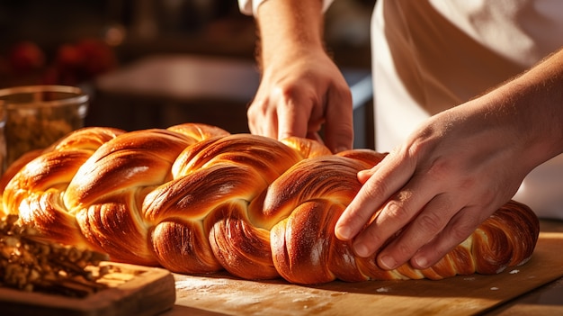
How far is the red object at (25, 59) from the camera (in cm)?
229.2
